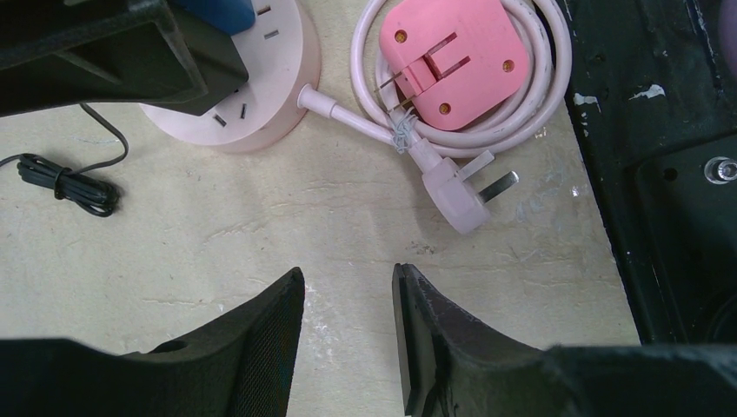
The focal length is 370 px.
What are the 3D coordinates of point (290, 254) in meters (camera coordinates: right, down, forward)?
(-0.049, 0.025, 0.218)

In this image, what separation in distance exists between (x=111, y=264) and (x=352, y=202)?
0.534 feet

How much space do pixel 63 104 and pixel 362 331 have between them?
0.167m

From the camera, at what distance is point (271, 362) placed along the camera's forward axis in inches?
3.56

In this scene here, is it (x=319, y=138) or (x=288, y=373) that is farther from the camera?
(x=319, y=138)

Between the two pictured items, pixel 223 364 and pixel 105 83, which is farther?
pixel 105 83

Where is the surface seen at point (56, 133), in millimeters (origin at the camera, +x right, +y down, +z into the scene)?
(-207, -51, 240)

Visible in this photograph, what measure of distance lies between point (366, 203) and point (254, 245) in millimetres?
72

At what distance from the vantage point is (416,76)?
179mm

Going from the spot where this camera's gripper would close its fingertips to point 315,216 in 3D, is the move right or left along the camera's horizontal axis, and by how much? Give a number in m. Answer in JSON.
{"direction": "left", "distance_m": 0.026}

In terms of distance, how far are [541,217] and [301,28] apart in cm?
15.7

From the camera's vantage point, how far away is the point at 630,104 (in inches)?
7.28

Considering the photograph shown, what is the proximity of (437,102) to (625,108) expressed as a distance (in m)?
0.095

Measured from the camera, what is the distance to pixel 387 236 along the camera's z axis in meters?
0.209

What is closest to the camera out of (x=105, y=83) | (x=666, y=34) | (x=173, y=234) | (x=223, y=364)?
(x=223, y=364)

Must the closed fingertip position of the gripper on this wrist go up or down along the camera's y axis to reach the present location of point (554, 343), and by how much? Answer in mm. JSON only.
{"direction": "down", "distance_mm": 46}

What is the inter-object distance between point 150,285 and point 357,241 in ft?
0.447

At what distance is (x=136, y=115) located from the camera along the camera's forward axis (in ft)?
0.757

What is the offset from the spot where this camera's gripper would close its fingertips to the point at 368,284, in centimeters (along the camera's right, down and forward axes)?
(0.4, 1.7, 6.3)

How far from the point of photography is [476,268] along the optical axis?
0.662ft

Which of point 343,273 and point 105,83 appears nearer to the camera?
point 105,83

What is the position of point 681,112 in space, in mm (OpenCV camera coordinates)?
(151, -49, 181)

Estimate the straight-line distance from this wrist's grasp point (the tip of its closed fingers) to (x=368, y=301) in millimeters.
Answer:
69

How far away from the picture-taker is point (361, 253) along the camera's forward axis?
0.211 metres

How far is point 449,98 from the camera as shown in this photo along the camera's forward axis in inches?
7.17

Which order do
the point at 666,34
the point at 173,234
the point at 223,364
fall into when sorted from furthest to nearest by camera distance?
the point at 173,234 > the point at 666,34 > the point at 223,364

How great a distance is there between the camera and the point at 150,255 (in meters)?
0.232
